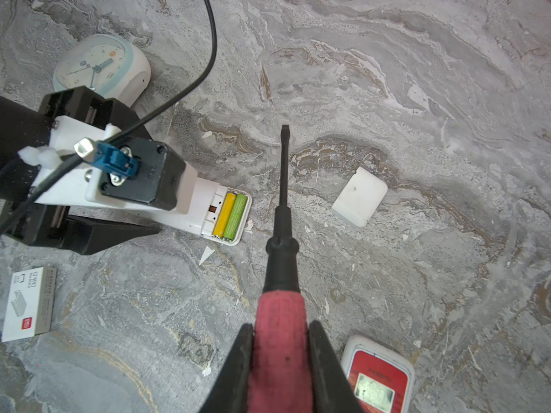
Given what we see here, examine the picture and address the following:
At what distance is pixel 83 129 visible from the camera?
0.508ft

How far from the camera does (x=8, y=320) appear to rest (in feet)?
0.719

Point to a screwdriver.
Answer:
(282, 257)

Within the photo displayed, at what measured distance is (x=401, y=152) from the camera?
0.254 meters

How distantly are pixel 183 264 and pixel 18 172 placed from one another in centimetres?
13.5

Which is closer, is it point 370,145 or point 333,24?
point 370,145

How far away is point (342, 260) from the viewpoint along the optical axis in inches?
8.93

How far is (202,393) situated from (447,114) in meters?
0.364

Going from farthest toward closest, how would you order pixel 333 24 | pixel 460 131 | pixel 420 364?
pixel 333 24 > pixel 460 131 > pixel 420 364

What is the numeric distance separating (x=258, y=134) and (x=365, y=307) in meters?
0.202

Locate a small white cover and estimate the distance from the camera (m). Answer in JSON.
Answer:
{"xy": [359, 196], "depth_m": 0.231}

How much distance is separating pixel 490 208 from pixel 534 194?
4.7cm

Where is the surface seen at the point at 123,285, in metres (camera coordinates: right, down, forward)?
(-0.149, 0.073, 0.236)

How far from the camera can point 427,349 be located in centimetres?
20.1

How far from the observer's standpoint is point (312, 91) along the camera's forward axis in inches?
11.27

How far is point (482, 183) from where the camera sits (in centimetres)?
23.8

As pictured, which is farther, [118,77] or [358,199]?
[118,77]

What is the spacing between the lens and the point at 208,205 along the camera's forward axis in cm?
23.3

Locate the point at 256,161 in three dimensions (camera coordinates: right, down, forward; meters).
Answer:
(-0.022, -0.048, 0.264)
